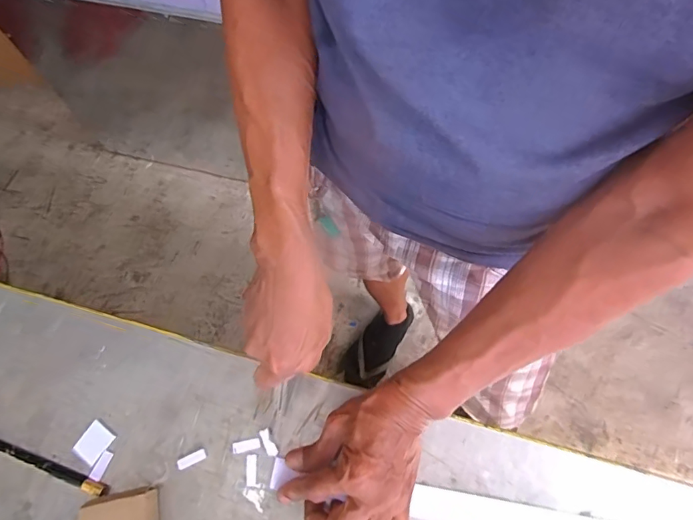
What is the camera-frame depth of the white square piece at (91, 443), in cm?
44.3
